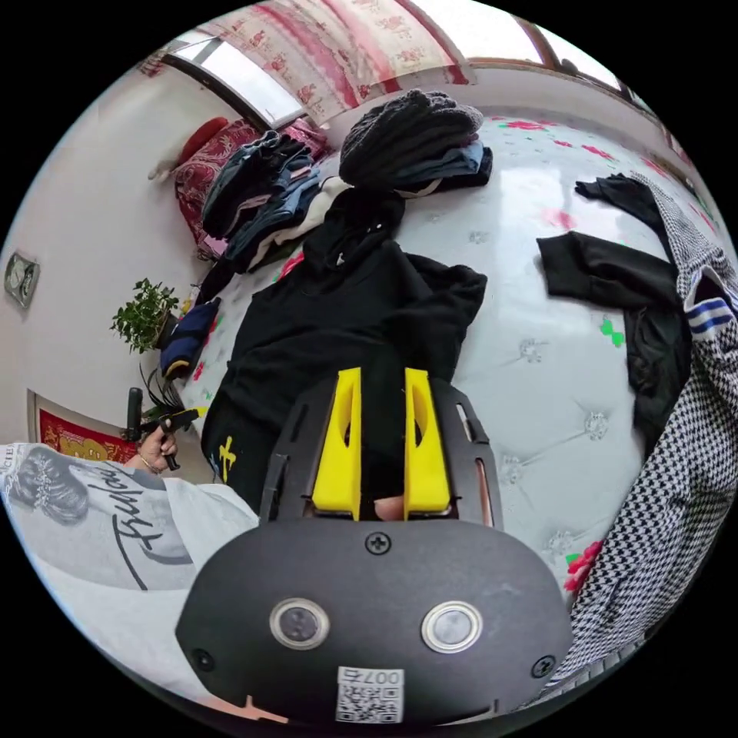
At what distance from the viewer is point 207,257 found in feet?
3.295

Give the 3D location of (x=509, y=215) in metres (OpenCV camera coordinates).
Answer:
(0.258, -0.295, 0.281)

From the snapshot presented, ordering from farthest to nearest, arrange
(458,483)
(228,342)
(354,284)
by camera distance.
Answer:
1. (228,342)
2. (354,284)
3. (458,483)

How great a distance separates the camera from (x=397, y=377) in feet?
0.771

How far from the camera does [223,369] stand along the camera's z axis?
545mm

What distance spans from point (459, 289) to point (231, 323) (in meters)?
0.698

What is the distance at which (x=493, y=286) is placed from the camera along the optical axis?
0.259 metres

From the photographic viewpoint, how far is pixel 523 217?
267 mm

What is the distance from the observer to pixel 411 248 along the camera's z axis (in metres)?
0.353

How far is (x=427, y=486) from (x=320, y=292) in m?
0.408

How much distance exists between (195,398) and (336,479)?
2.571ft

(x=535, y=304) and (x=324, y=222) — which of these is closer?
(x=535, y=304)

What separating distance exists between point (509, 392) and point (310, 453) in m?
0.225

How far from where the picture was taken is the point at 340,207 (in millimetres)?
423

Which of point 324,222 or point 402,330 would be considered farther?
point 324,222

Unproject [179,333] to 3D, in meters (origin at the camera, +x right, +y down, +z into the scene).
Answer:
(-0.765, -0.173, 0.663)

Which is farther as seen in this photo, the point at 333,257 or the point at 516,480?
the point at 333,257

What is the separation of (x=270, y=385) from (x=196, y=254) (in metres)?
1.529

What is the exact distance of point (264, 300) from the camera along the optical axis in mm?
487

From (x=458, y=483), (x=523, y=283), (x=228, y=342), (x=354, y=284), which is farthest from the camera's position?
(x=228, y=342)

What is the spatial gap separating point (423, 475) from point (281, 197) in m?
0.708

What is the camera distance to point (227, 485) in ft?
1.116

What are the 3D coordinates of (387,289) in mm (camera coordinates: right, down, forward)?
(29, -133, 316)
